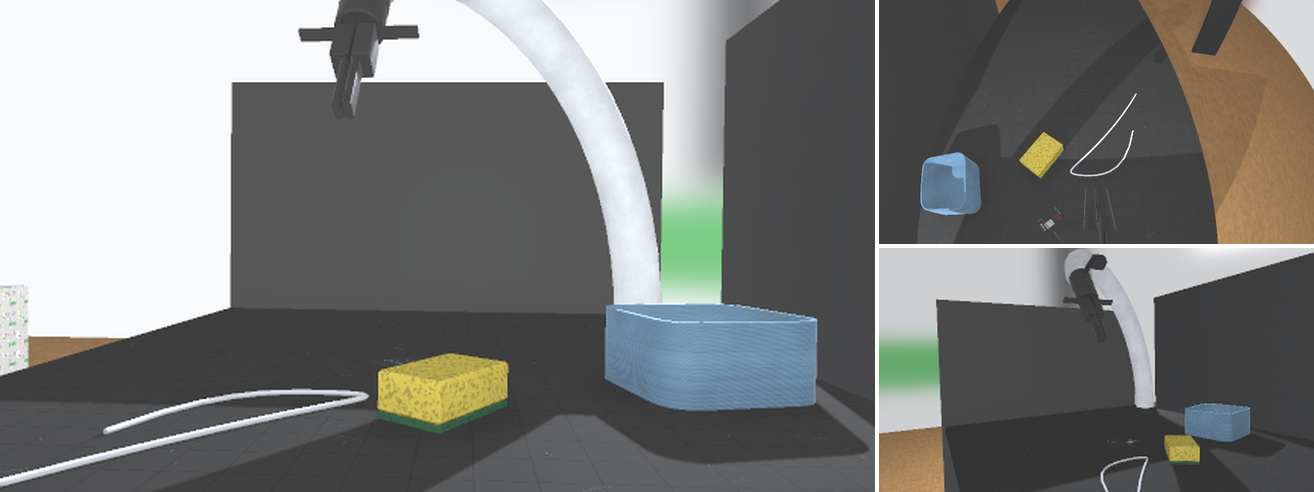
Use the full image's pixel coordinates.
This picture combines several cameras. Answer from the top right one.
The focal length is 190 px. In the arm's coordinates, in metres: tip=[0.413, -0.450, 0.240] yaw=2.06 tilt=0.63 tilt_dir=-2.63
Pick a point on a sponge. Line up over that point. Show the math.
Sponge: pixel (1041, 155)
Going straight down, the gripper lands at: (1089, 214)
Error right in the picture ≈ -0.109 m
Error up in the picture ≈ 0.120 m
Picture right, in the arm's axes = (cos(yaw), sin(yaw)) = (cos(2.06), sin(2.06)) = (-0.470, 0.883)
Picture up, in the arm's axes = (-sin(yaw), cos(yaw)) = (-0.883, -0.470)
Move = error right · picture right + error up · picture up = -0.109 · (-0.470, 0.883) + 0.120 · (-0.883, -0.470) = (-0.055, -0.153) m
Target = tip + move = (0.413, -0.450) + (-0.055, -0.153) = (0.358, -0.603) m
Length of the move = √((-0.055)² + (-0.153)²) = 0.163 m
Lined up before the move (within 0.02 m)? 0.163 ≥ 0.02, so no
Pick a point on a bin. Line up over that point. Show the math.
Bin: pixel (951, 184)
Going straight down, the gripper lands at: (1089, 214)
Error right in the picture ≈ -0.361 m
Error up in the picture ≈ 0.024 m
Picture right, in the arm's axes = (cos(yaw), sin(yaw)) = (cos(2.06), sin(2.06)) = (-0.470, 0.883)
Picture up, in the arm's axes = (-sin(yaw), cos(yaw)) = (-0.883, -0.470)
Move = error right · picture right + error up · picture up = -0.361 · (-0.470, 0.883) + 0.024 · (-0.883, -0.470) = (0.148, -0.330) m
Target = tip + move = (0.413, -0.450) + (0.148, -0.330) = (0.561, -0.780) m
Length of the move = √(0.148² + (-0.330)²) = 0.362 m
Lined up before the move (within 0.02 m)? 0.362 ≥ 0.02, so no
